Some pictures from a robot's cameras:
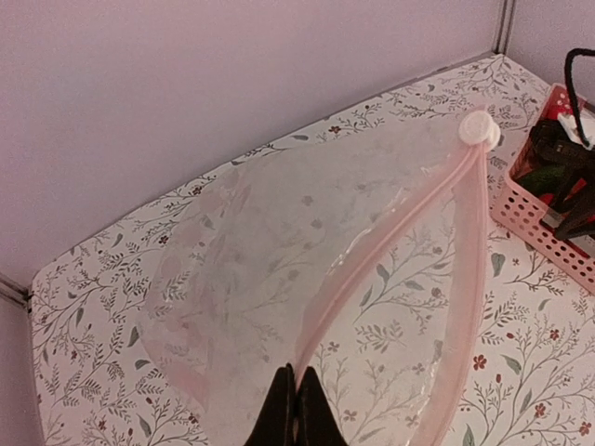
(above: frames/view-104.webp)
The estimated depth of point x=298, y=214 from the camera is 15.8 inches.
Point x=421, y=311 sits 11.3 inches from the camera.
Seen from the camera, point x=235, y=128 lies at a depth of 18.6 inches.
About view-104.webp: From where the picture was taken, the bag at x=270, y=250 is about 15.4 inches away.
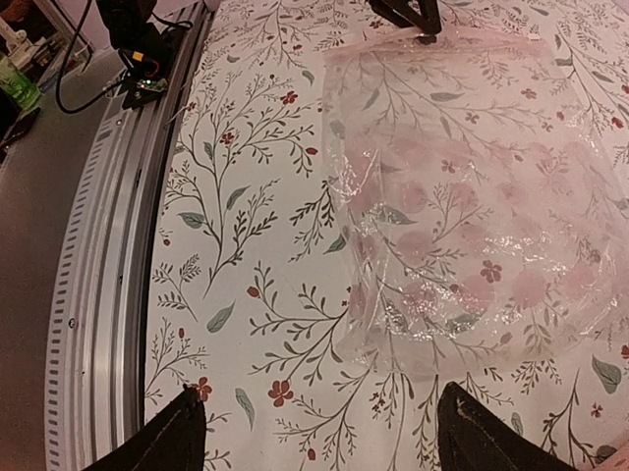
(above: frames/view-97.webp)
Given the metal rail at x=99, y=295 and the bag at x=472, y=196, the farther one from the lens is the metal rail.
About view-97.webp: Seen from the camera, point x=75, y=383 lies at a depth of 9.6 inches.
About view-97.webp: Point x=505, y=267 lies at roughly 8.3 inches from the camera.
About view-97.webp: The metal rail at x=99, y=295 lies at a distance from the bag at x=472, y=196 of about 13.7 inches.
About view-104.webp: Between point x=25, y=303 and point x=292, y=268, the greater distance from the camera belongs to point x=25, y=303.
